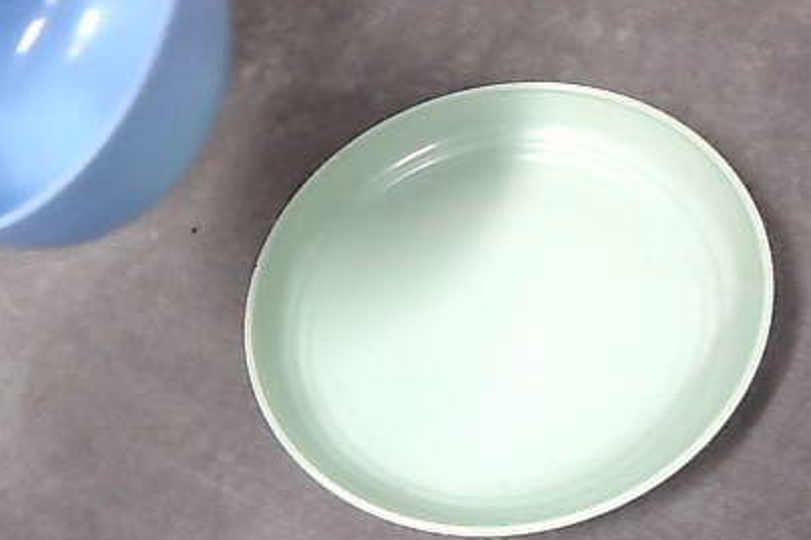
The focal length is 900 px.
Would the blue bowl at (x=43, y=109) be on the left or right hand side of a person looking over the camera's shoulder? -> Left.
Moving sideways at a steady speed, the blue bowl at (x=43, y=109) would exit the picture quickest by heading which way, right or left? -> Left.
